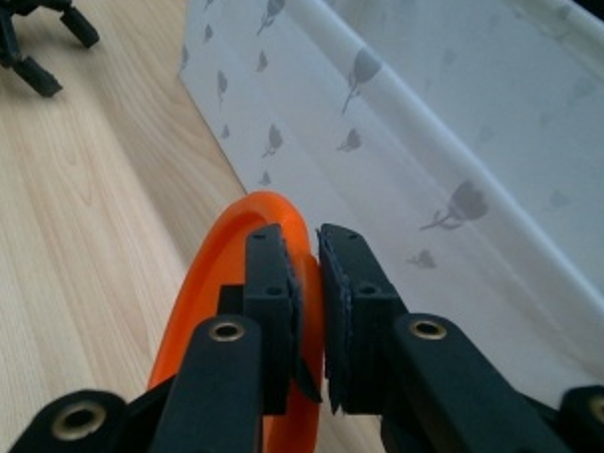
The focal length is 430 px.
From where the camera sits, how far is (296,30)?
0.912ft

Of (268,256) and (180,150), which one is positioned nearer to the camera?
(268,256)

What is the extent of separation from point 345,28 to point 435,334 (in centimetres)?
21.7

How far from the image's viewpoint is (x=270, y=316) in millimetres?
78

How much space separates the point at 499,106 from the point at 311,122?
27.8 cm

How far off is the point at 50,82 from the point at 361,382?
0.438 m

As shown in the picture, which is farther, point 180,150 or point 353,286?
point 180,150

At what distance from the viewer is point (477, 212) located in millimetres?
207

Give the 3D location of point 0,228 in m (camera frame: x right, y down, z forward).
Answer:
(-0.235, 0.002, 0.319)

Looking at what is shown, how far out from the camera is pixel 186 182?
0.397 meters

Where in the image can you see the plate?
[244, 230]

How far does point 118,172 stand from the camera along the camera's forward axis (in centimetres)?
38.2

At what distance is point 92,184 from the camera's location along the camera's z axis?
0.366m

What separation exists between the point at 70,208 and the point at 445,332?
350 millimetres

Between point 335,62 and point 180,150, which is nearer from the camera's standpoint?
point 335,62

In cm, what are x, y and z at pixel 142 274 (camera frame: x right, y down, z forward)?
(-12.6, 3.8, 33.2)

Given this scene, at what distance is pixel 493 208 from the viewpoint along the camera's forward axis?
20.1 cm

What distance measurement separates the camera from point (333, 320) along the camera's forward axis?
0.282 ft
